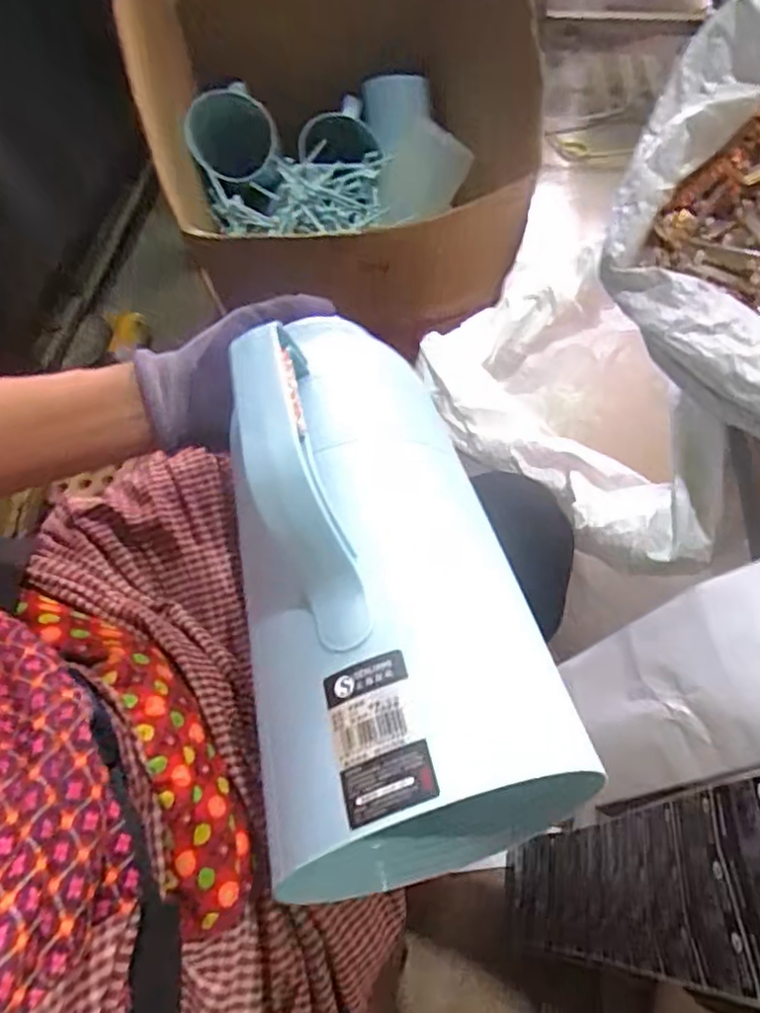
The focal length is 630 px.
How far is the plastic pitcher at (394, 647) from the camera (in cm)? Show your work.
Endpoints: (338, 318), (390, 891)
Real size ≈ 27.8 cm
Size in the image = √((390 − 338)² + (891 − 318)²) = 575 px
Depth = focal length × real size ÷ size in the image = 630 × 27.8 ÷ 575 = 30.5 cm
